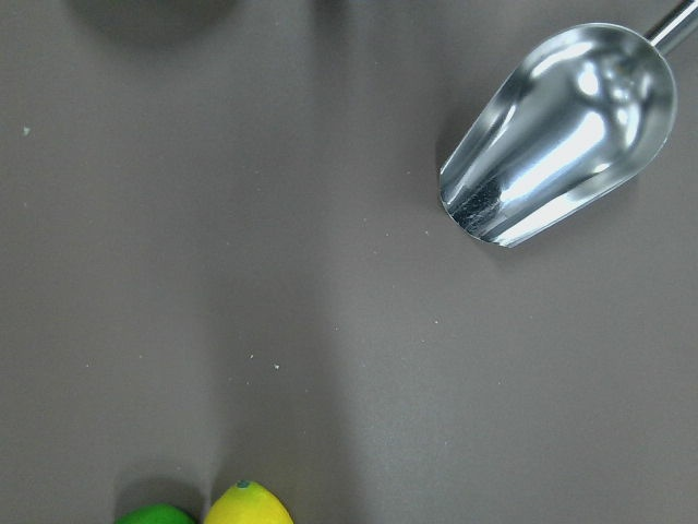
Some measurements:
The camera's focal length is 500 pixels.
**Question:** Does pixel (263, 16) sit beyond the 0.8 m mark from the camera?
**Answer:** nope

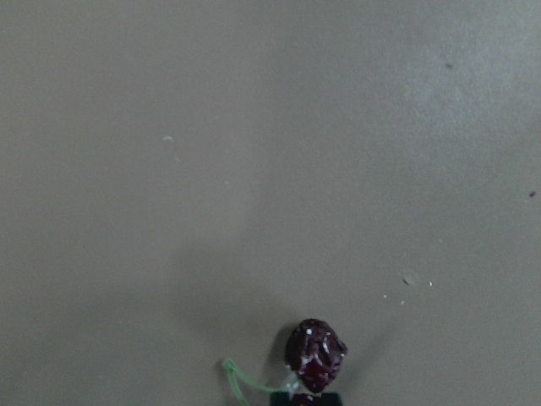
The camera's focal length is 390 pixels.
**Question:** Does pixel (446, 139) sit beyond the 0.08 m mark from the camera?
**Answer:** yep

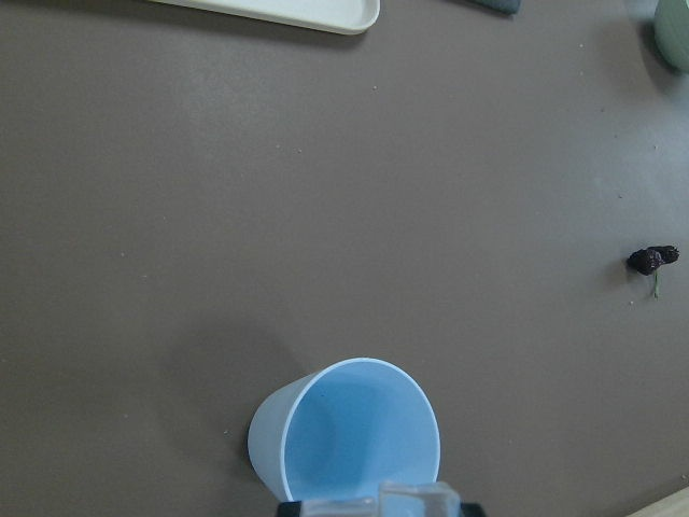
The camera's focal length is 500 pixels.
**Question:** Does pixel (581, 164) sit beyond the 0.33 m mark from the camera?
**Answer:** yep

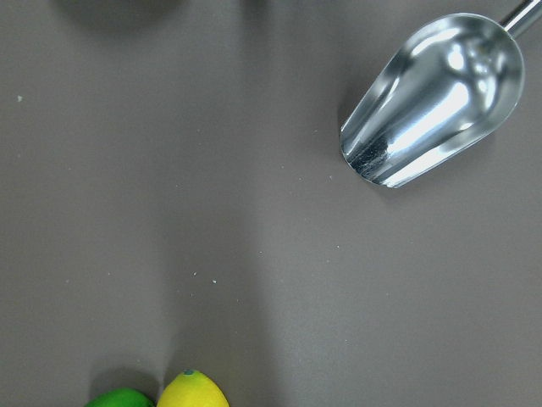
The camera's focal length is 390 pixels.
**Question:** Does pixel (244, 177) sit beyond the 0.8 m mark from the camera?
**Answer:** nope

